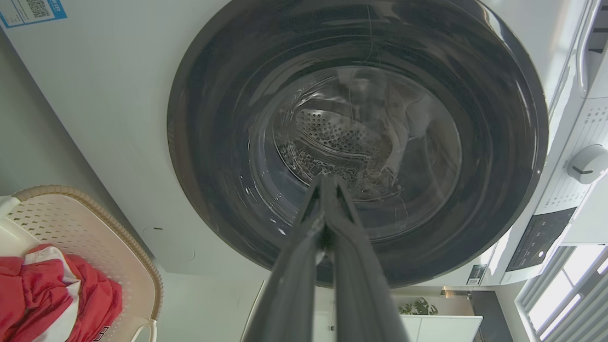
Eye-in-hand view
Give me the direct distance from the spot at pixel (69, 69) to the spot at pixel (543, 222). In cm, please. Somewhere around 69.1 centimetres.
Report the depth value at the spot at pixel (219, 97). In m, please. That's 0.320 metres.
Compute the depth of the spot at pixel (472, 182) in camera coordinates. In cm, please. Approximately 33.4 centimetres.
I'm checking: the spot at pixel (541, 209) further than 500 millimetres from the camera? no
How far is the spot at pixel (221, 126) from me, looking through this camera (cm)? Its depth is about 34.6 centimetres.
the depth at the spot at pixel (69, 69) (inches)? Somewhere near 14.5 inches.
